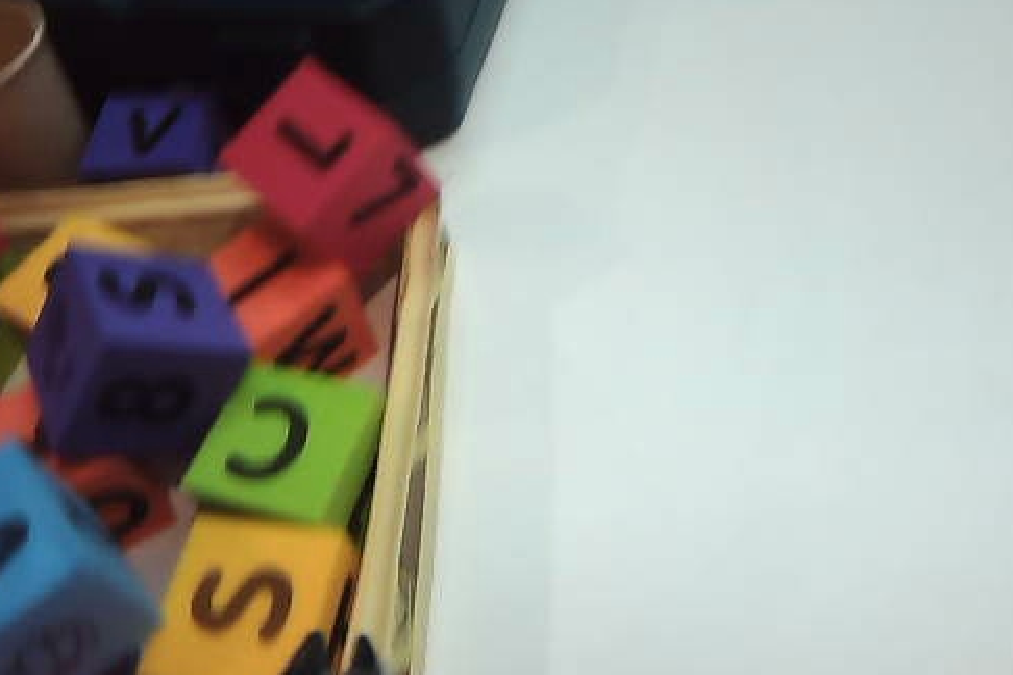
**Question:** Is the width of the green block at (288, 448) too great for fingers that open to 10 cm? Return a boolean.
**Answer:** false

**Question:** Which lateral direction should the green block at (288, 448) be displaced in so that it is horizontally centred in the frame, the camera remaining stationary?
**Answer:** right

